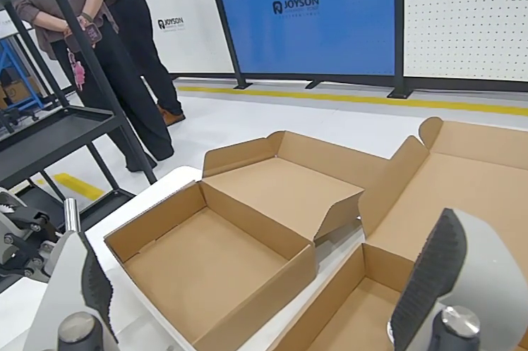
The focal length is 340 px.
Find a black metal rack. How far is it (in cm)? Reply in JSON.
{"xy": [66, 129], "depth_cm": 82.1}
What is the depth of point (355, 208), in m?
0.505
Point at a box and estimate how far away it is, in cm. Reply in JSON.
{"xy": [213, 263], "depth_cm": 56.1}
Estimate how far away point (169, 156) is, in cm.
208.0
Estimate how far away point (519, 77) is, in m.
1.693
